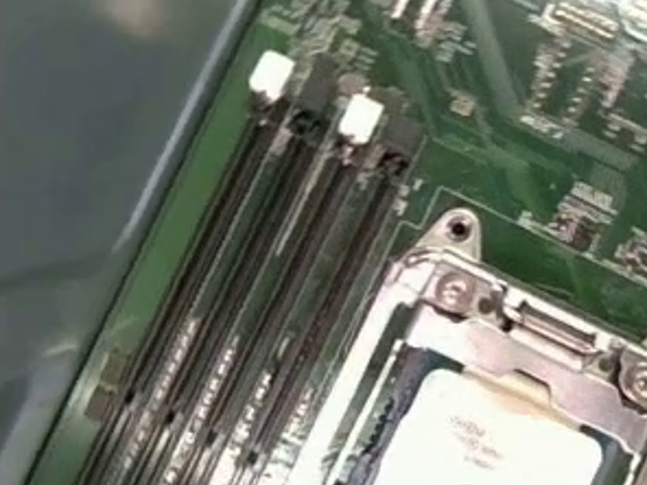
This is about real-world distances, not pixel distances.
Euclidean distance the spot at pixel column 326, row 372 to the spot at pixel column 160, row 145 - 6.2cm
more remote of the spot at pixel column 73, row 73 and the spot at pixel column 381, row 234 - the spot at pixel column 381, row 234
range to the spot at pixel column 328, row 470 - 19.7cm
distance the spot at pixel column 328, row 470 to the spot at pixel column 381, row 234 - 5.3cm
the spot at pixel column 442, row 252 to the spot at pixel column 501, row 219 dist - 1.6cm
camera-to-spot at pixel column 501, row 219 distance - 19.3cm
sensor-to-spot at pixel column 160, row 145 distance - 19.0cm
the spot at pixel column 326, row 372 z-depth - 19.7cm
